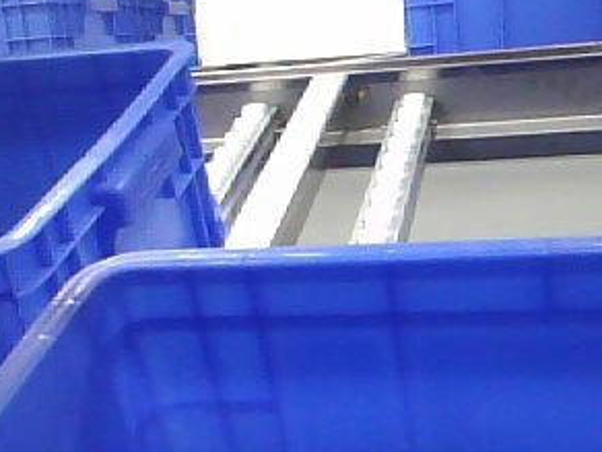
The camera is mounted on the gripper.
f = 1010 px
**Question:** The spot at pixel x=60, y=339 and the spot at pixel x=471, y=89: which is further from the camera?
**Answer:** the spot at pixel x=471, y=89

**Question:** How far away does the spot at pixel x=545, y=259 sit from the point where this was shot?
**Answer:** 43 centimetres

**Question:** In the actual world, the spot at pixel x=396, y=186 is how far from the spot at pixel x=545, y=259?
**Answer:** 48 centimetres

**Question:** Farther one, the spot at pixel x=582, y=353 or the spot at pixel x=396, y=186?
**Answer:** the spot at pixel x=396, y=186

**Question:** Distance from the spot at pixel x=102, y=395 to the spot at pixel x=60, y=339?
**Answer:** 4 centimetres

